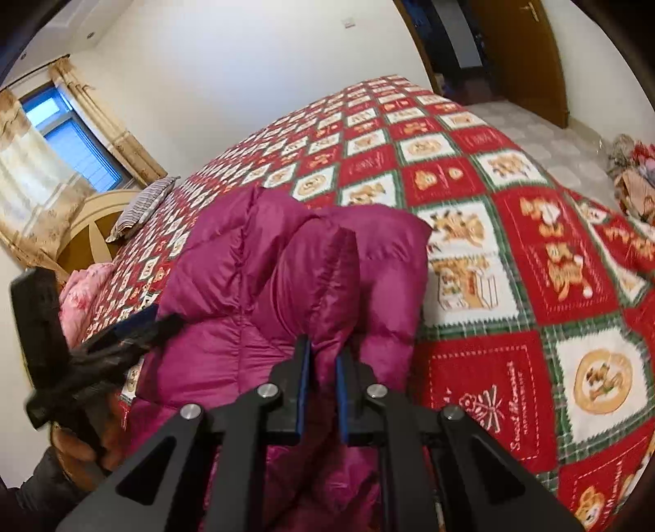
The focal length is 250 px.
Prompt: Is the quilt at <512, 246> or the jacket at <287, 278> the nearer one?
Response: Of the quilt at <512, 246> and the jacket at <287, 278>, the camera is closer to the jacket.

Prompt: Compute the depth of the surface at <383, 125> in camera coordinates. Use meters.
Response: The surface at <383, 125> appears at a camera distance of 0.43 meters.

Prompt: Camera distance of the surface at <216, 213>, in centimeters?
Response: The surface at <216, 213> appears at a camera distance of 16 centimeters.

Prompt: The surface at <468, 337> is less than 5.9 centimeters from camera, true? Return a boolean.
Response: False

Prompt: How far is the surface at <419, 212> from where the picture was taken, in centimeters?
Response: Seen from the camera, the surface at <419, 212> lies at a depth of 24 centimeters.

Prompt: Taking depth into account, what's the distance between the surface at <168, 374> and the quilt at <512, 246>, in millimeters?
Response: Measured in 3D, the distance from the surface at <168, 374> to the quilt at <512, 246> is 273 millimeters.

